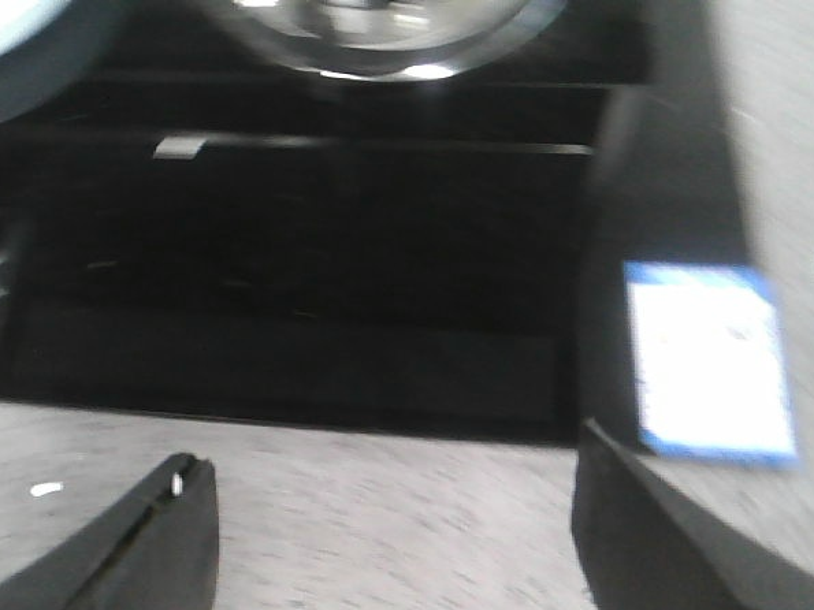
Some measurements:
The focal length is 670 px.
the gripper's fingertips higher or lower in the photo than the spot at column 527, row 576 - higher
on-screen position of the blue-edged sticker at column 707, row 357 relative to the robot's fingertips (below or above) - above
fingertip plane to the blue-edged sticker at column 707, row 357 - 11.9cm
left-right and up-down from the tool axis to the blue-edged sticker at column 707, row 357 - 11.1cm to the right, then 2.7cm down
